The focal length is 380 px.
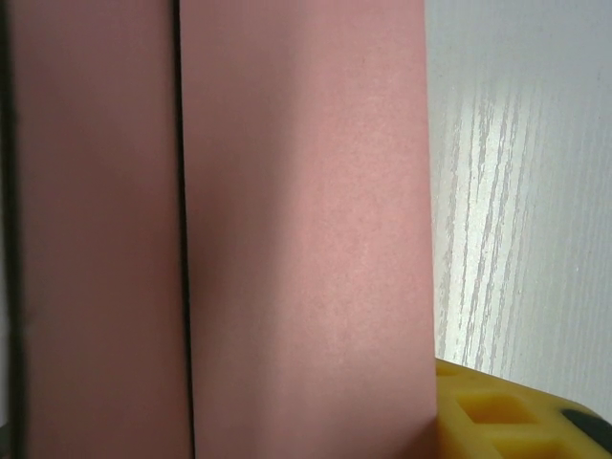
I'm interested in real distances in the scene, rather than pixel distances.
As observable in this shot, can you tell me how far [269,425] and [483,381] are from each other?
0.140 ft

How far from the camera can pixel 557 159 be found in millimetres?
160

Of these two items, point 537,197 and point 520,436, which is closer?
point 520,436

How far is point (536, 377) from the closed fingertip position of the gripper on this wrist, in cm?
12.3

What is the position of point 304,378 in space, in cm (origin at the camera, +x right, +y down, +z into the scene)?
(0.0, 2.4, 6.0)

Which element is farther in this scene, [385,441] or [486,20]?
[486,20]

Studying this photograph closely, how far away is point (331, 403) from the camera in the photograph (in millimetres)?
61

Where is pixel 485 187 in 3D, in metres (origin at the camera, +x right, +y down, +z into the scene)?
(0.078, -0.018, 0.160)

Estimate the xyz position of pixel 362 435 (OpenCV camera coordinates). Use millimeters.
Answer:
(10, 34, 61)

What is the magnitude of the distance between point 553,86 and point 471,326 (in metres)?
0.109

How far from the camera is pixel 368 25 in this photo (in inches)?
2.29

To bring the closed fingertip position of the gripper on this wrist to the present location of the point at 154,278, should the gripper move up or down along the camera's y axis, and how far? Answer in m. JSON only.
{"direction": "up", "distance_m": 0.027}

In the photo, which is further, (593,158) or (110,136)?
(593,158)

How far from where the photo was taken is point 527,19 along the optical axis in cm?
16.0

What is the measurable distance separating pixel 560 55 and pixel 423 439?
0.568ft

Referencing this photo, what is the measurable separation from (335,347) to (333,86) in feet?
0.136

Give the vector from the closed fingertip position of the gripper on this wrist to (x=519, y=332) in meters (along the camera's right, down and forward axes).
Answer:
(0.091, 0.010, 0.067)

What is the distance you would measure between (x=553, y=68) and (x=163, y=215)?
17.7cm

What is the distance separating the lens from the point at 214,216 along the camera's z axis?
0.059 metres

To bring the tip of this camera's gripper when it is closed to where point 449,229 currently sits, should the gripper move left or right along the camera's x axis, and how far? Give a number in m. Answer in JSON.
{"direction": "right", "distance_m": 0.061}

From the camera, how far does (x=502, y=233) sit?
0.160m

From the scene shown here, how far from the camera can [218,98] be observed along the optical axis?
2.29 inches

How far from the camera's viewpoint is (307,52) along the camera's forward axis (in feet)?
0.190

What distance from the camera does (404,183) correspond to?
60mm

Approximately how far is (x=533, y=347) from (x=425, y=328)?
131mm
